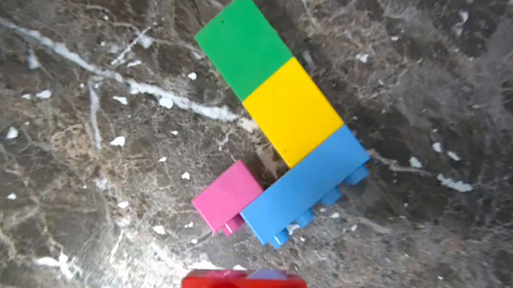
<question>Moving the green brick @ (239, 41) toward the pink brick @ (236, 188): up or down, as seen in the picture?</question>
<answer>Down</answer>
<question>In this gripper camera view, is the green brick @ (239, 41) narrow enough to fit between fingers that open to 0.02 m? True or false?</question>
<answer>False</answer>
